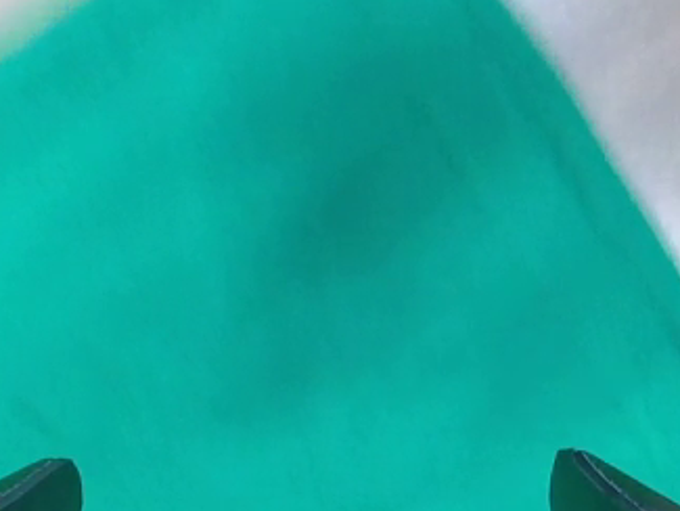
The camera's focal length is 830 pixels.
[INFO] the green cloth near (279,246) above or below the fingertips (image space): above
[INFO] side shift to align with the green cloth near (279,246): left: 0.010 m
